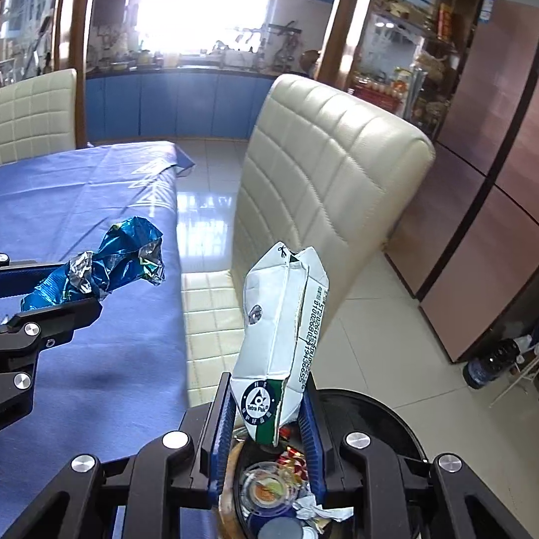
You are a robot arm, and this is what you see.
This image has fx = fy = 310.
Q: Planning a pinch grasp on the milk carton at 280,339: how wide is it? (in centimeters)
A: 2.4 cm
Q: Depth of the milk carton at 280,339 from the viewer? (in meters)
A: 0.096 m
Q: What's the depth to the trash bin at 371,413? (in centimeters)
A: 33.4 cm
